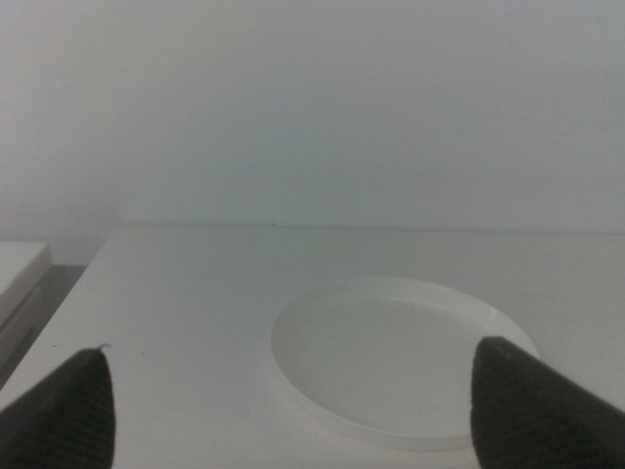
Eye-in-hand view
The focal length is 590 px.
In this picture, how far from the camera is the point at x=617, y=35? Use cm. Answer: Somewhere near 56.4 cm.
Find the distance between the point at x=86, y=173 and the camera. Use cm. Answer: Depth: 61.7 cm.
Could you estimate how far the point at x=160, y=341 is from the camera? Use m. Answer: I'd estimate 0.441 m.
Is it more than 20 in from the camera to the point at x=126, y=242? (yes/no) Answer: Yes
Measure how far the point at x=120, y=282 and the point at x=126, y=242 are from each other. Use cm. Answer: Roughly 8.4 cm.
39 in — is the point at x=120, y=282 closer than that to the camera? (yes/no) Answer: Yes
